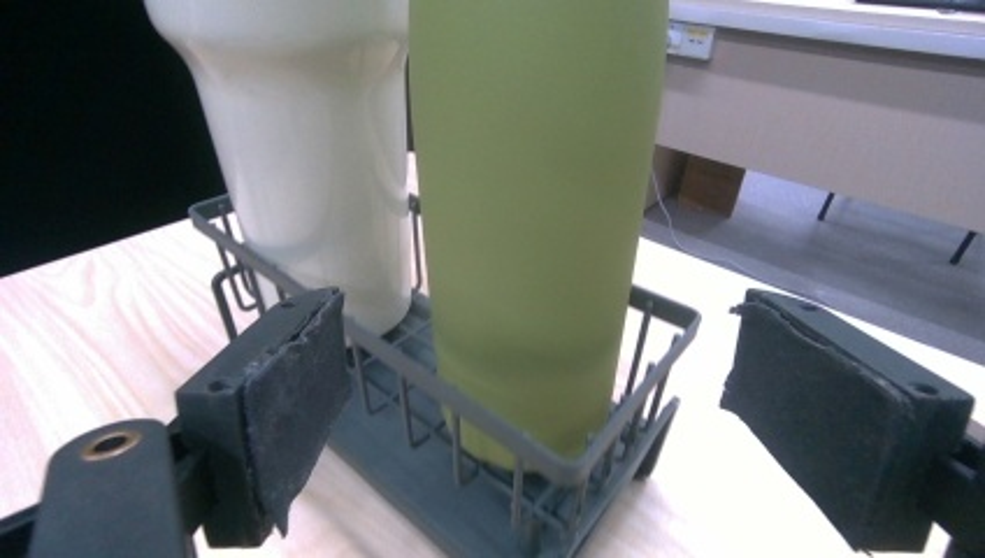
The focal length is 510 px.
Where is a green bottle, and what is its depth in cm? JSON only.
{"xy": [537, 70], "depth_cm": 10.9}
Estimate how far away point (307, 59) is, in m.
0.172
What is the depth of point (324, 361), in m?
0.088
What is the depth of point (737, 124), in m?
1.526
